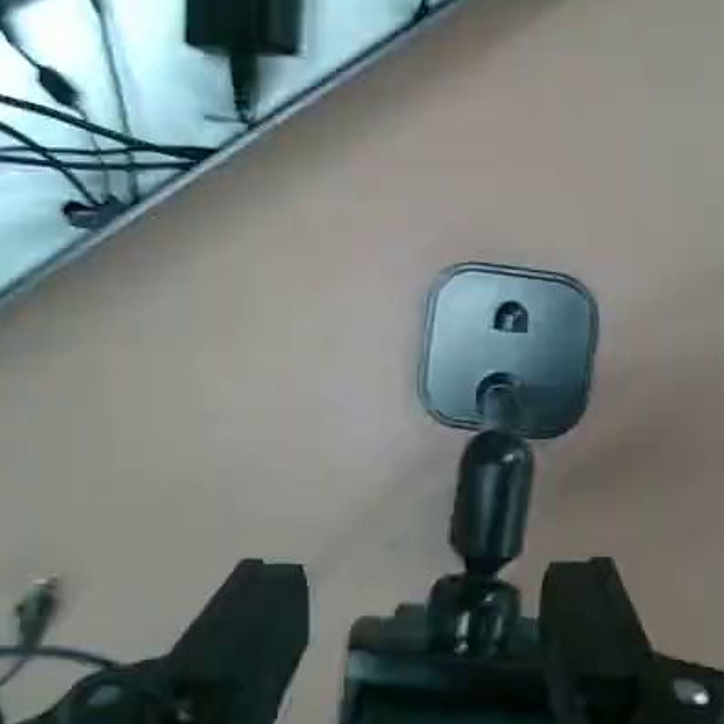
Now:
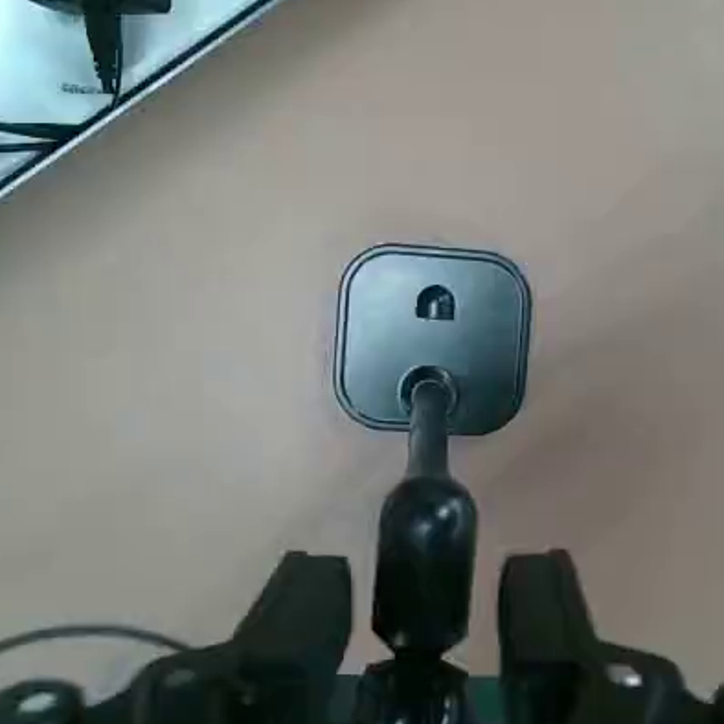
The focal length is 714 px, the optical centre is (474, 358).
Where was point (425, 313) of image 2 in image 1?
[501, 325]
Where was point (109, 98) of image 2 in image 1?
[242, 126]
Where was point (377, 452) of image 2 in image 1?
[451, 447]
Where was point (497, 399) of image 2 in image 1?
[562, 405]
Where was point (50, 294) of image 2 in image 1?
[181, 291]
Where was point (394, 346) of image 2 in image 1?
[471, 353]
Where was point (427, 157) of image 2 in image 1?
[512, 186]
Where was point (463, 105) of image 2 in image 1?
[547, 142]
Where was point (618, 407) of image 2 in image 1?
[674, 422]
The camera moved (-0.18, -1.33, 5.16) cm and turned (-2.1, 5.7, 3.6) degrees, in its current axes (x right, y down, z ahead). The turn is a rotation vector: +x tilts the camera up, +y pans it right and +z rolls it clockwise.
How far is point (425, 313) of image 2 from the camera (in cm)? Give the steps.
Same point in image 1: (501, 325)
Lens distortion: small
With the camera's turn undone = (501, 325) rotated by (2.1, -5.7, -3.6) degrees = (427, 299)
Disparity in y = 299 - 313 = -14 px
Pixels from centre = 299 - 358 = -59 px
Depth = (focal length * move down - pixels from centre * move ahead) / disparity = (714 * (-1.33) - (-59) * 5.16) / (-14) = (-949.62 - (-304.44)) / (-14) = -645.18 / (-14) = 46.1 cm
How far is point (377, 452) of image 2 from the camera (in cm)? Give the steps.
Same point in image 1: (451, 447)
Lens distortion: small
With the camera's turn undone = (451, 447) rotated by (2.1, -5.7, -3.6) degrees = (385, 425)
Disparity in y = 425 - 452 = -27 px
Pixels from centre = 425 - 358 = 67 px
Depth = (focal length * move down - pixels from centre * move ahead) / disparity = (714 * (-1.33) - 67 * 5.16) / (-27) = (-949.62 - 345.72) / (-27) = -1295.34 / (-27) = 48.0 cm
